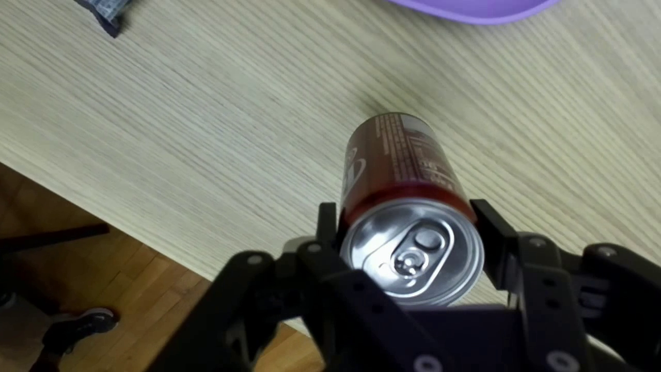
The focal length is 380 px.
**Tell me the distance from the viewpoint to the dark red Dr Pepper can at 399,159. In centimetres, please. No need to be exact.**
16 centimetres or so.

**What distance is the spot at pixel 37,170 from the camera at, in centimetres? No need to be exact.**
It's roughly 31 centimetres from the lens.

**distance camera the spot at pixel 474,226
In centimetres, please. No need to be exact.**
Estimated at 14 centimetres.

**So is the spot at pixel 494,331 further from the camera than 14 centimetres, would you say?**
No.

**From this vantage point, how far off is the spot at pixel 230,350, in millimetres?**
About 82 millimetres.

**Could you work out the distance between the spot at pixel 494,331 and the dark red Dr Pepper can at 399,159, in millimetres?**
roughly 84 millimetres

